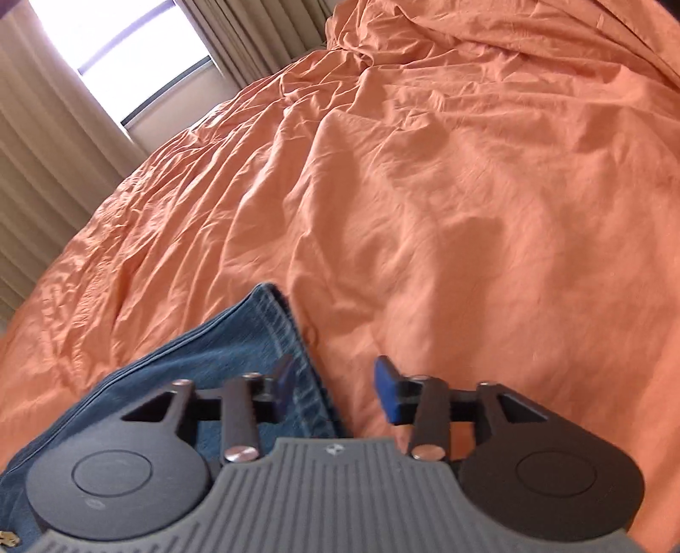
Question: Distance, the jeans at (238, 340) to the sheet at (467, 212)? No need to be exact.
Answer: 19 cm

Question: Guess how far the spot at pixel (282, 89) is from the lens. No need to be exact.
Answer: 57 cm

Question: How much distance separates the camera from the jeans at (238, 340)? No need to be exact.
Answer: 23 cm

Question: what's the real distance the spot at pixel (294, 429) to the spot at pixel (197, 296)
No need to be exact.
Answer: 17 cm

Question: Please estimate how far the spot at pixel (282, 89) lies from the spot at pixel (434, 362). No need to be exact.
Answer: 64 cm

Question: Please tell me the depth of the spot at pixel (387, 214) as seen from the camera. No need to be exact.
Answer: 23 cm

